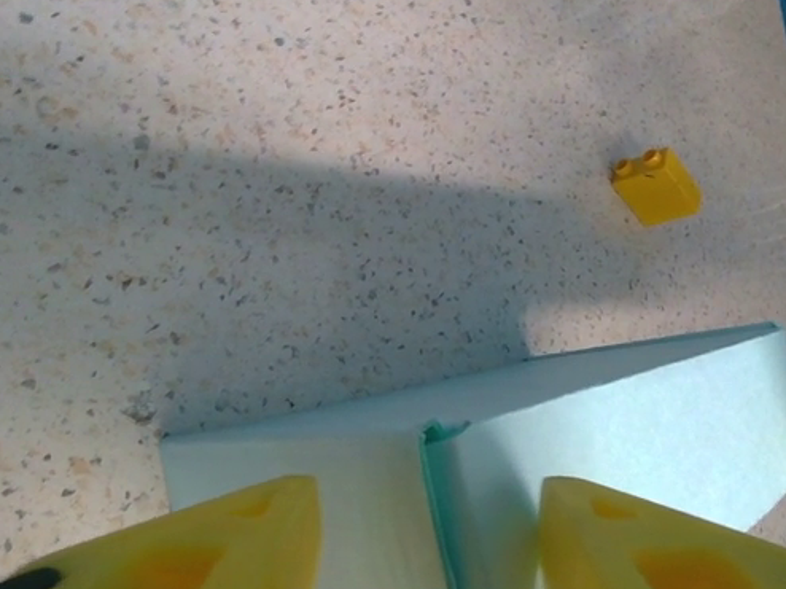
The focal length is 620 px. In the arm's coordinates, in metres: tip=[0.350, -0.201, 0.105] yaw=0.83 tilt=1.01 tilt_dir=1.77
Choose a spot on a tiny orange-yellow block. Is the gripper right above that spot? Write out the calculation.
Tiny orange-yellow block: at (654, 185)
Going straight down, the gripper lands at: (428, 508)
Error right in the image ≈ 0.222 m
Error up in the image ≈ 0.146 m
Image right, in the arm's axes = (cos(yaw), sin(yaw)) = (cos(0.83), sin(0.83)) = (0.675, 0.738)
Image up, in the arm's axes = (-sin(yaw), cos(yaw)) = (-0.738, 0.675)
Move = error right × image right + error up × image up = 0.222 × (0.675, 0.738) + 0.146 × (-0.738, 0.675) = (0.042, 0.262) m
New position = tip + move = (0.350, -0.201) + (0.042, 0.262) = (0.392, 0.061) m
Distance to move = √(0.042² + 0.262²) = 0.265 m
Lined up (within 0.02 m)? 0.265 ≥ 0.02, so no
